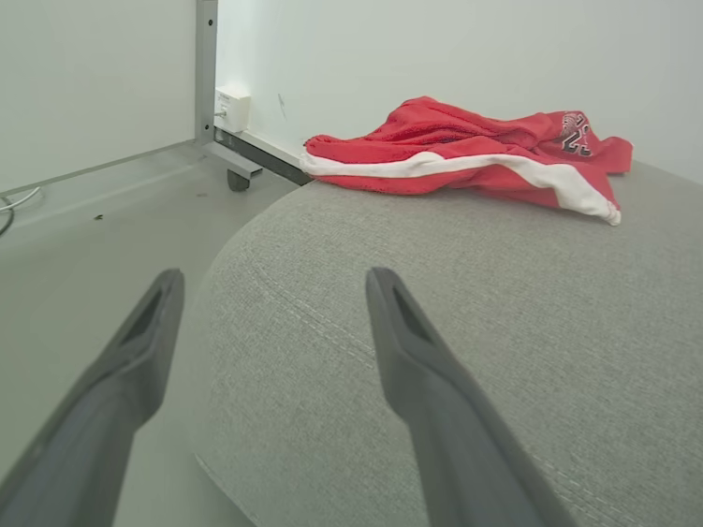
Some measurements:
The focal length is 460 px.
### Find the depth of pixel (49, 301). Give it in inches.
23.4

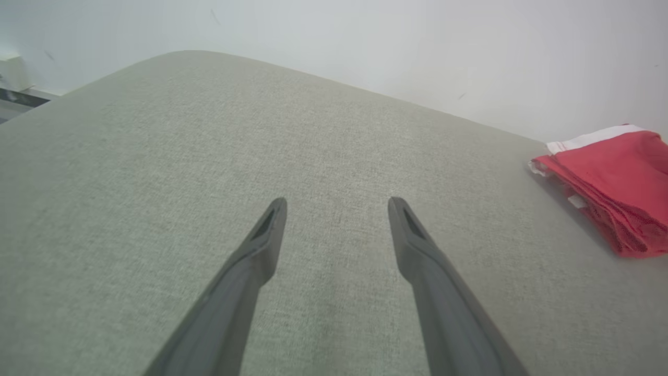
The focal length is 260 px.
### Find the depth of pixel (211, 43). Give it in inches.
22.7

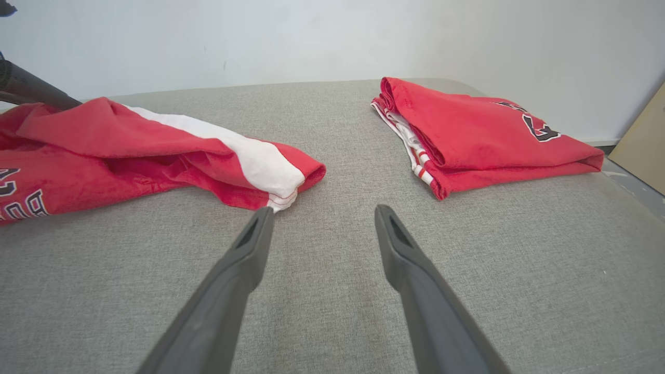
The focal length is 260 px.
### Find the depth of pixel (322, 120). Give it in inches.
12.2

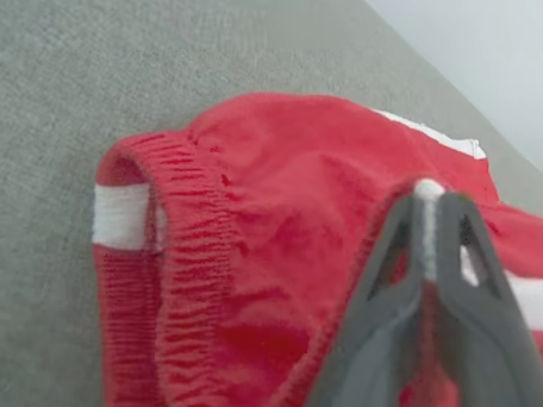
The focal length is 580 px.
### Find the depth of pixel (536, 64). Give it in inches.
26.5

